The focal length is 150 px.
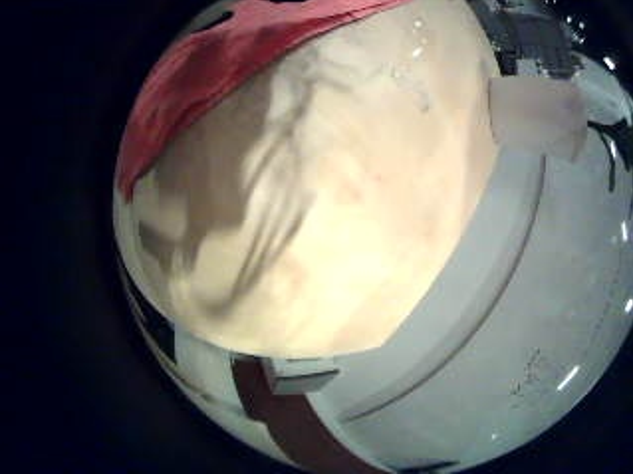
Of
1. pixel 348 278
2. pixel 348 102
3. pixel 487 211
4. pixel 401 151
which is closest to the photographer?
pixel 348 102

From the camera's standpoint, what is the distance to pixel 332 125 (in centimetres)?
8.5

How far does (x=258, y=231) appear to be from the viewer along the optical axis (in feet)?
0.362

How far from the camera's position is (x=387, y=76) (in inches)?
2.59

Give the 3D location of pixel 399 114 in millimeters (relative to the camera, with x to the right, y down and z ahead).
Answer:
(60, -103, 83)

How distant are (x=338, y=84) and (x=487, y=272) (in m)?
0.792

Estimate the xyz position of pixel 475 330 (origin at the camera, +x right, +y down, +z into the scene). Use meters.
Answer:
(0.587, 0.460, 0.340)

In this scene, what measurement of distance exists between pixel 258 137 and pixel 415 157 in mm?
133

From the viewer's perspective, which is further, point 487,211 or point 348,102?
point 487,211

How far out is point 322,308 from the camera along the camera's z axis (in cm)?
16.5

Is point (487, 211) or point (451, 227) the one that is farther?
point (487, 211)

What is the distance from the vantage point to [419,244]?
0.545ft

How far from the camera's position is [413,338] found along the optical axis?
0.574 m

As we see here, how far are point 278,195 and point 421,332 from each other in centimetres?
83.5

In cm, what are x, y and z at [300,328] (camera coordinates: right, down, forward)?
(-2.6, 10.6, 17.2)

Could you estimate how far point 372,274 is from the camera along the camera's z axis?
0.532 ft

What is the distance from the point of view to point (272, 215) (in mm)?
107

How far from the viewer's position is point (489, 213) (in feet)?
1.207

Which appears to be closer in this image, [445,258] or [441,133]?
[441,133]

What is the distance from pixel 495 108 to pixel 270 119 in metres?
0.360

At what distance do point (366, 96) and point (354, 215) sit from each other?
96 mm

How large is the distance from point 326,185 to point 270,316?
0.137 metres

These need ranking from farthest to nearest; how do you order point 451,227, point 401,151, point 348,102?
point 451,227 → point 401,151 → point 348,102
